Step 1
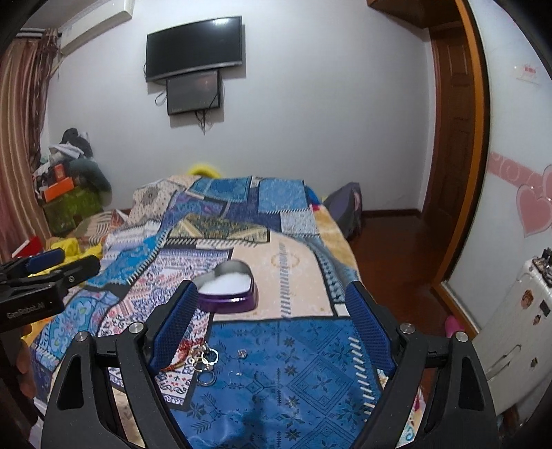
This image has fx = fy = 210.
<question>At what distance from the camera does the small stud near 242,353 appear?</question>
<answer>around 21.2 cm</answer>
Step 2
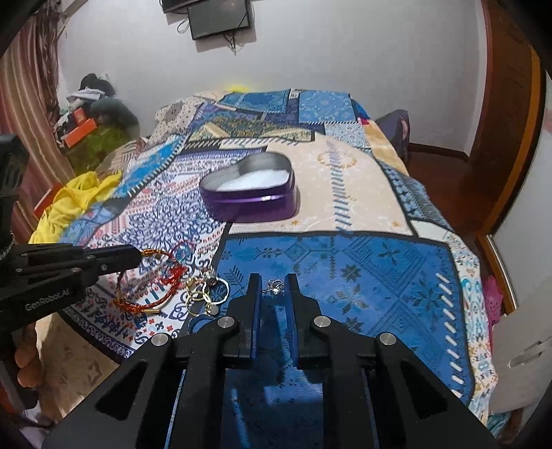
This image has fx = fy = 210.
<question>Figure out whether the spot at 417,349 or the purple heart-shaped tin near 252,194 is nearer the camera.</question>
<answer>the spot at 417,349</answer>
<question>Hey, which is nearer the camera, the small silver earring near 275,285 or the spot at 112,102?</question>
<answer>the small silver earring near 275,285</answer>
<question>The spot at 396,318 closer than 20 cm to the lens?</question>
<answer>yes</answer>
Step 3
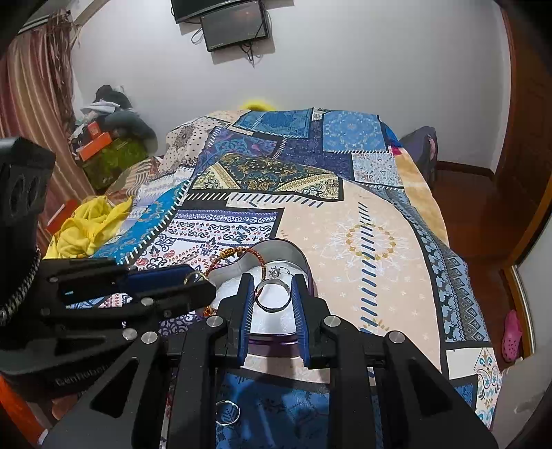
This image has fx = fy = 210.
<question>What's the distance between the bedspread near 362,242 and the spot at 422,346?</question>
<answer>around 12.0 cm</answer>
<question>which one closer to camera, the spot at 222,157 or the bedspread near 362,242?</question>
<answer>the bedspread near 362,242</answer>
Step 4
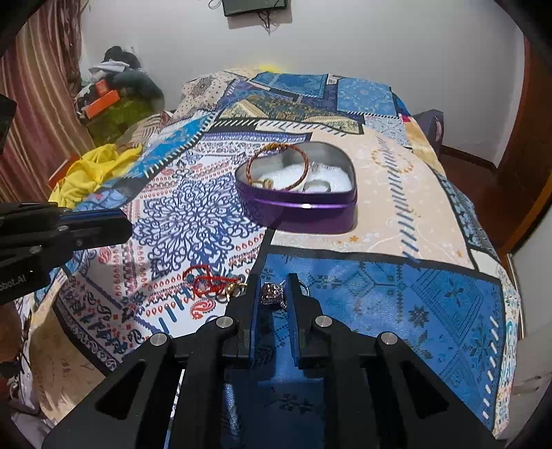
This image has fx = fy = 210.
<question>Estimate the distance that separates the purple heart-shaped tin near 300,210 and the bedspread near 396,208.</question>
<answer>around 8.7 cm</answer>
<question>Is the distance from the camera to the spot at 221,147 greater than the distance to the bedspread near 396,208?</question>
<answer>yes</answer>
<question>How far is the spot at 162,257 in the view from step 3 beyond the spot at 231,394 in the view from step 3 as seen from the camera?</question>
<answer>around 13.7 cm</answer>
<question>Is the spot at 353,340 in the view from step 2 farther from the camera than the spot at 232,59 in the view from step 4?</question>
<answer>no</answer>
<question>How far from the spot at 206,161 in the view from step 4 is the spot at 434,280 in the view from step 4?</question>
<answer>around 27.9 cm</answer>
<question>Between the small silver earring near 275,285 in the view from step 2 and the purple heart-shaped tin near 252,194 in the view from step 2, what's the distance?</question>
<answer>around 8.0 cm</answer>
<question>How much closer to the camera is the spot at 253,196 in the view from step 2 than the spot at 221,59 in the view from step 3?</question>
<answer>86.7 cm</answer>
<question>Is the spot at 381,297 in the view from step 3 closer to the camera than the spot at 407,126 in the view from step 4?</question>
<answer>yes</answer>
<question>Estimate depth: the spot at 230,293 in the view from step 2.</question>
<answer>around 14.6 cm</answer>
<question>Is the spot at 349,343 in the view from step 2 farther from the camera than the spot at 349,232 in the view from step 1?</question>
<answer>no</answer>
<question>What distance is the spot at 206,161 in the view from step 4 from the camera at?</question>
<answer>around 26.7 cm</answer>
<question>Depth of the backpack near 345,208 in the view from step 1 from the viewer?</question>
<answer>around 144.5 cm</answer>
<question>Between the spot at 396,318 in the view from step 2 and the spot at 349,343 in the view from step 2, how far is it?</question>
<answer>around 6.3 cm</answer>
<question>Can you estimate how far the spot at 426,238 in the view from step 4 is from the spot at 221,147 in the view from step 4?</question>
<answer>around 27.1 cm</answer>
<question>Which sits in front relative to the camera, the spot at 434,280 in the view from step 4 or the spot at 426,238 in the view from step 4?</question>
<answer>the spot at 434,280 in the view from step 4</answer>
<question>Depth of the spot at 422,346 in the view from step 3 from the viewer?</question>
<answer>around 10.8 cm</answer>
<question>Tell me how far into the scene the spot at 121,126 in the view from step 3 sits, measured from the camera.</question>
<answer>around 121.2 cm</answer>
